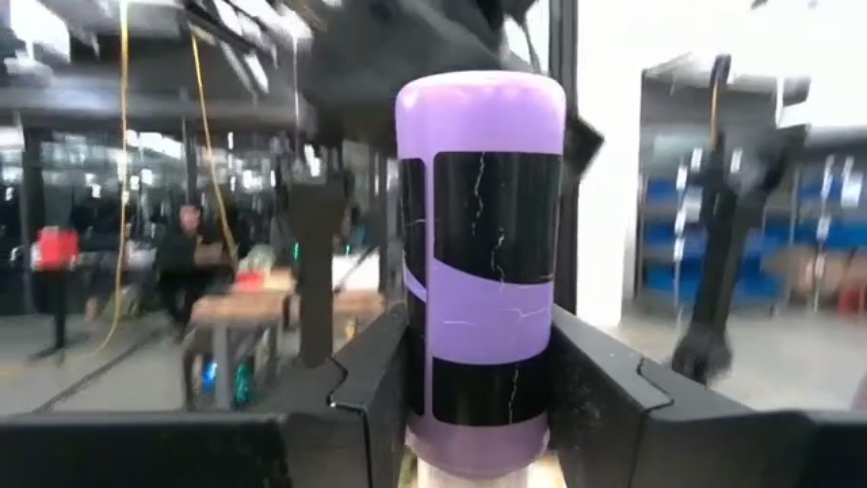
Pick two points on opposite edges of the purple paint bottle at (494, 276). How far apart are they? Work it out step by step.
Actual span ≈ 2.9 cm
Opposite edges: (404, 276), (553, 276)
Apparent span = 553 - 404 = 149 px
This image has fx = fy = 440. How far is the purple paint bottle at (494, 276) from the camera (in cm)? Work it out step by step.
Depth = focal length * actual span / apparent span = 440 * 2.9 / 149 = 8.6 cm
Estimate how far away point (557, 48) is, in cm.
62.7
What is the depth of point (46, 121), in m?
4.27
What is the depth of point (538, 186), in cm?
7.8
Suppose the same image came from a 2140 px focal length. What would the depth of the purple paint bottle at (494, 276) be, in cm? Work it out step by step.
Depth = focal length * actual span / apparent span = 2140 * 2.9 / 149 = 41.7 cm
